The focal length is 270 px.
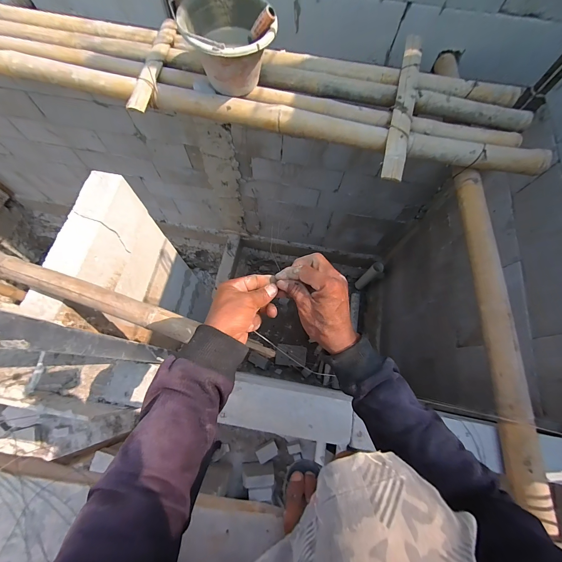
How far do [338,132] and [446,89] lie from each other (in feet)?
1.43

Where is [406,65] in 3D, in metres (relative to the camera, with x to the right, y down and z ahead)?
(0.417, -0.714, 0.881)

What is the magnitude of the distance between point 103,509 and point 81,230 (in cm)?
80.9

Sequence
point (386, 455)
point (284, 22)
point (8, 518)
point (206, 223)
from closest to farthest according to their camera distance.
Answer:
point (386, 455) < point (8, 518) < point (284, 22) < point (206, 223)

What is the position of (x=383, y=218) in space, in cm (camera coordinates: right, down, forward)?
(82.0, -50.3, 212.8)

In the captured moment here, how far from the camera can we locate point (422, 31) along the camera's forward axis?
1.02 meters

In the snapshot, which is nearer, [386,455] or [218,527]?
[386,455]

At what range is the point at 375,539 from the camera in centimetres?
13.5

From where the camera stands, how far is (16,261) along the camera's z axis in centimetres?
71.4

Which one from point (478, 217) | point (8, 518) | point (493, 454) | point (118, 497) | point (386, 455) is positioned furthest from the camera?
point (478, 217)

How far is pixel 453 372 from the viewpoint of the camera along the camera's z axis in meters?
1.32

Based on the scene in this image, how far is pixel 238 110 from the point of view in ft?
2.69

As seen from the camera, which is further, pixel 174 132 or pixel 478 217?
pixel 174 132

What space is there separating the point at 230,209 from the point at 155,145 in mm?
755

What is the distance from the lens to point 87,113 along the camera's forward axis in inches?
66.62

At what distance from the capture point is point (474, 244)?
77.7 centimetres

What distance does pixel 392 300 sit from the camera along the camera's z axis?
2374mm

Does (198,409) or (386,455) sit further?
(198,409)

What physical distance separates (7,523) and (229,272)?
2.16 meters

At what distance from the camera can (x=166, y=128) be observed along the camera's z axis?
1.66 m

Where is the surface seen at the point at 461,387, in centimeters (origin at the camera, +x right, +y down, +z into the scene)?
(86.3, 50.8, 126.8)

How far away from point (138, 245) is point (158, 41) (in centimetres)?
70.5

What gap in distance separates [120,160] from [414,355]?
2581 mm
